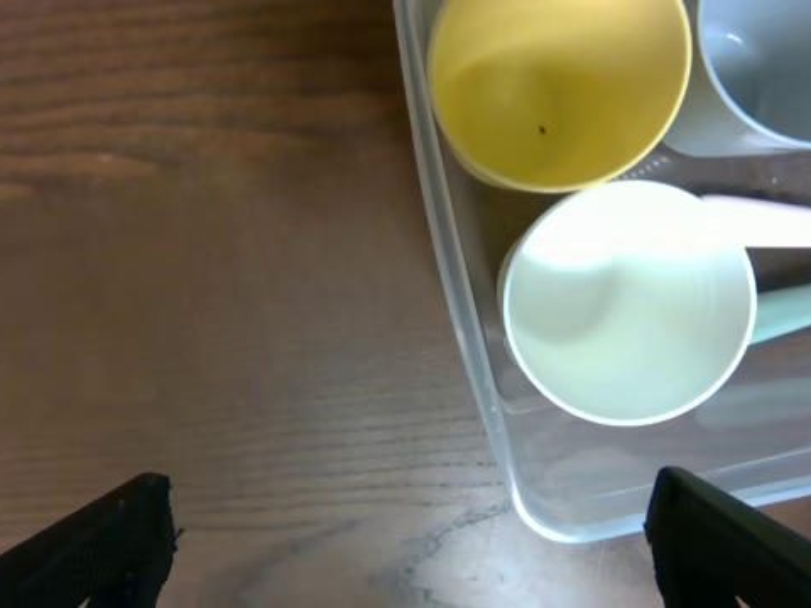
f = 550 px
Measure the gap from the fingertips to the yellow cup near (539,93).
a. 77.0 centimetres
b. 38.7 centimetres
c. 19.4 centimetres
c.
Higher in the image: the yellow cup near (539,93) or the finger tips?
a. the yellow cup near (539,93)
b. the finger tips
a.
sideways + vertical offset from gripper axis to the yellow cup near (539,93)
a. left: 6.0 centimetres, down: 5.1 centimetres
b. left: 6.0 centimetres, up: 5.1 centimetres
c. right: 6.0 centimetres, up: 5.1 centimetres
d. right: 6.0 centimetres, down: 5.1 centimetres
c.
